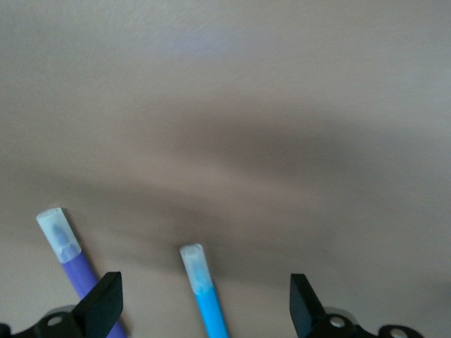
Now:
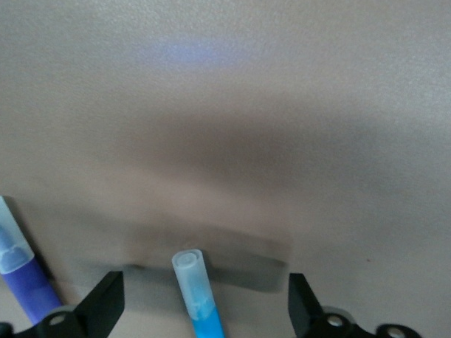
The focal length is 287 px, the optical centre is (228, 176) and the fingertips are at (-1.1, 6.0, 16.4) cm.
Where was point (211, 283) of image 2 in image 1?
[209, 269]
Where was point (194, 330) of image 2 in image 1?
[197, 303]
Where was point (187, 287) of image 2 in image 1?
[192, 271]
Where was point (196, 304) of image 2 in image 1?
[198, 283]
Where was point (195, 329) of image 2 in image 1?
[198, 301]
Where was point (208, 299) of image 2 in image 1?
[207, 280]
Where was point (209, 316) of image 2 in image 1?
[208, 292]
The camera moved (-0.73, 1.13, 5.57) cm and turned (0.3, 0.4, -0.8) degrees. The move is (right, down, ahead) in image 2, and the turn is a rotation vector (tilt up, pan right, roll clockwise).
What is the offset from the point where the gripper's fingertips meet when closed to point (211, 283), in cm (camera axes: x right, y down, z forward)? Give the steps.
Same point in image 1: (209, 269)
Lens distortion: small
Corrected for the turn = (209, 269) rotated by (-0.3, -0.4, 0.8) degrees = (206, 270)
Disparity in y = 270 − 283 = -13 px
Pixels from centre = 270 − 176 = 94 px
Depth = (focal length × move down − pixels from centre × move ahead) ÷ disparity = (287 × 1.13 − 94 × 5.57) ÷ (-13) = (324.31 − 523.58) ÷ (-13) = -199.27 ÷ (-13) = 15.3 cm
Right of the camera = (x − centre x) × depth ÷ focal length = (211 − 228) × 15.3 ÷ 287 = -0.9 cm
Down from the camera = (y − centre y) × depth ÷ focal length = (283 − 176) × 15.3 ÷ 287 = 5.7 cm
From the fingertips = (right, down, depth) − fingertips = (-0.9, 5.7, 15.3) − (-1.1, 6.0, 16.4) = (0.2, -0.3, -1.1) cm
If I closed now, would that point be between the fingertips? yes
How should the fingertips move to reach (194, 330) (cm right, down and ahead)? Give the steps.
Same point in image 1: (197, 303)
Lens distortion: small
Corrected for the turn = (197, 303) rotated by (-0.3, -0.4, 0.8) degrees = (193, 304)
Disparity in y = 304 − 330 = -26 px
Pixels from centre = 304 − 176 = 128 px
Depth = (focal length × move down − pixels from centre × move ahead) ÷ disparity = (287 × 1.13 − 128 × 5.57) ÷ (-26) = (324.31 − 712.96) ÷ (-26) = -388.65 ÷ (-26) = 14.9 cm
Right of the camera ≈ -1.8 cm
Down from the camera ≈ 8.1 cm
From the fingertips = (right, down, depth) − fingertips = (-1.8, 8.1, 14.9) − (-1.1, 6.0, 16.4) = (-0.7, 2.1, -1.5) cm
If I closed now, would that point be between the fingertips? no
